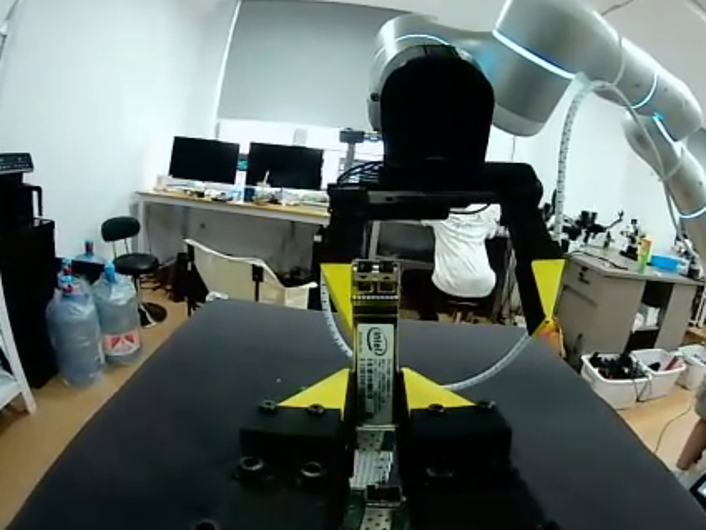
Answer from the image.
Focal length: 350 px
the spot at pixel [537, 316] depth (centimeters) = 16
distance from the spot at pixel [226, 147] to the spot at pixel [102, 269] (centimeters) = 153
camera proximity the spot at pixel [628, 377] vs the spot at pixel [215, 165] = spot at pixel [628, 377]
farther one between the spot at pixel [226, 147] and the spot at pixel [102, 269] = spot at pixel [226, 147]
depth of the spot at pixel [372, 243] (centimeters) = 248
the spot at pixel [284, 279] z-depth (centimeters) = 299
straight-line distance the spot at pixel [628, 377] to the spot at pixel [215, 165] (centimeters) = 325
